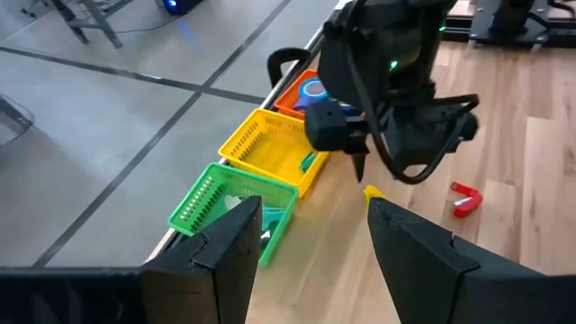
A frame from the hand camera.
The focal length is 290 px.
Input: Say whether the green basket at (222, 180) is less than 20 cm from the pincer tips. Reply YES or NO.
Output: NO.
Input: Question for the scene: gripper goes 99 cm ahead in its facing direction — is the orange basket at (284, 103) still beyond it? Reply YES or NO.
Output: NO.
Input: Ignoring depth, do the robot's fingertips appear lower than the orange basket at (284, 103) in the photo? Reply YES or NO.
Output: YES.
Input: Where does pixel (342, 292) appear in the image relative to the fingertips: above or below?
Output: Below.
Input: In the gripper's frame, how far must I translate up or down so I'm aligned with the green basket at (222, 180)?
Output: 12.6 cm down.
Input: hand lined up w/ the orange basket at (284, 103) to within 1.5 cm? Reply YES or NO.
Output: NO.
